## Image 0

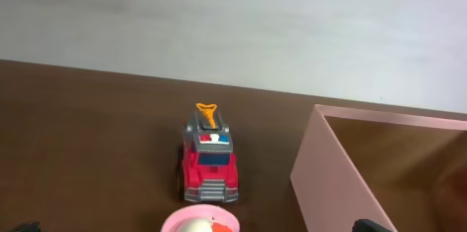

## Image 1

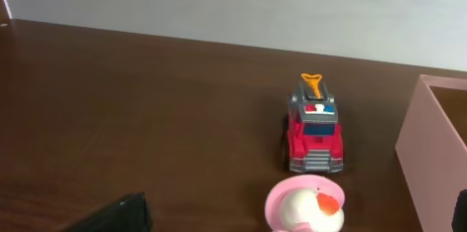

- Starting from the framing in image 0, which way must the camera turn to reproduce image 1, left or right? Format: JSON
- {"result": "left"}
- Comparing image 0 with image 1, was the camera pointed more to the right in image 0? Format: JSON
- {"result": "yes"}
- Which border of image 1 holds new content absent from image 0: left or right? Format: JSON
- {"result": "left"}
